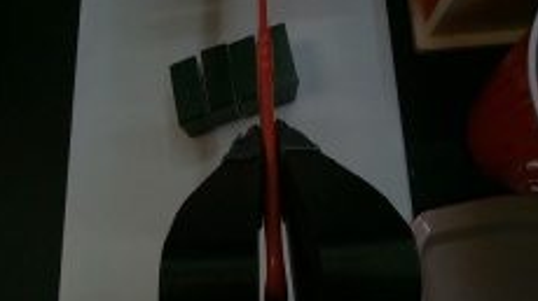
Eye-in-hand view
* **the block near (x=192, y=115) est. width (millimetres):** 20
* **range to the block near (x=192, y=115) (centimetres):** 26
